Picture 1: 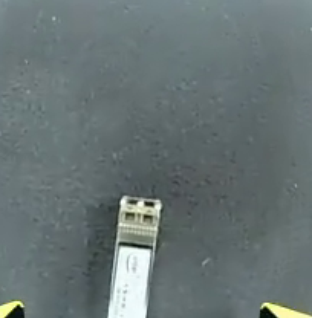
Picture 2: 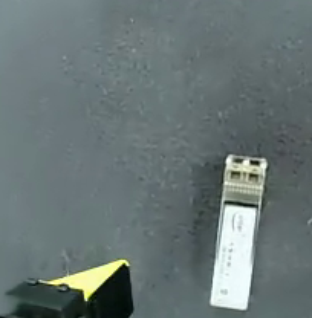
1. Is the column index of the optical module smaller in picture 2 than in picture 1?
No
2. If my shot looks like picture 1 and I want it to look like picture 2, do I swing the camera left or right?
Left
